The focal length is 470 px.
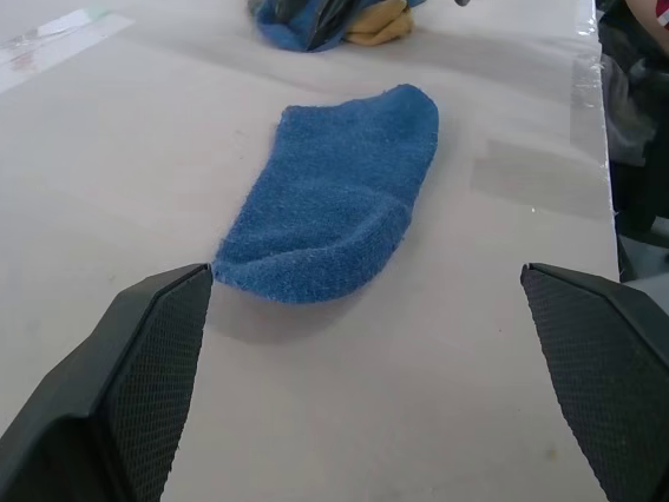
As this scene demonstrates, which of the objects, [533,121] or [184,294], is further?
[533,121]

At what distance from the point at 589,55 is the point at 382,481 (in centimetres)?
40.4

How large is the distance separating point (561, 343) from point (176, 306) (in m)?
0.073

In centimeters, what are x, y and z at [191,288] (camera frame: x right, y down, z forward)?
(-2.8, 0.7, 9.0)

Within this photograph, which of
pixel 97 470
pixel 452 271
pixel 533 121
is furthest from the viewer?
pixel 533 121

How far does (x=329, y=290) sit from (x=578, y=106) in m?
0.266

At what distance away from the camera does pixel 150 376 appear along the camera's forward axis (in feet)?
0.226

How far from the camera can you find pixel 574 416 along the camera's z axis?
8.4 centimetres

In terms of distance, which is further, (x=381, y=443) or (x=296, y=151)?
(x=296, y=151)

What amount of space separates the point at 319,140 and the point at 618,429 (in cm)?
21.3

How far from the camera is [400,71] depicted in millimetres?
347

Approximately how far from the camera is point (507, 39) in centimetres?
40.7

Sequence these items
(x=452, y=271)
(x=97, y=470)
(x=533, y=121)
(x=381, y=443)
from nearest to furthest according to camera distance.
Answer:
(x=97, y=470) < (x=381, y=443) < (x=452, y=271) < (x=533, y=121)

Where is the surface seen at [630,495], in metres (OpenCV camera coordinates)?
(0.043, 0.036, 0.068)

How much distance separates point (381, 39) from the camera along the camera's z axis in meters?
0.373

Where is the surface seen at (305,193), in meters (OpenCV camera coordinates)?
(-0.014, -0.028, 0.223)

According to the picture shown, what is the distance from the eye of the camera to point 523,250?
22.6 cm

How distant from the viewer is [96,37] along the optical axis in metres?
0.372

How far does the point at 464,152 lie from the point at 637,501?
0.783 feet

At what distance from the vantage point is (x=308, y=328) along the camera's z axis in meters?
0.185

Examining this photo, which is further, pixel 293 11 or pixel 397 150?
pixel 293 11

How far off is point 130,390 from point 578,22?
1.755ft

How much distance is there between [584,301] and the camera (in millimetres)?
80
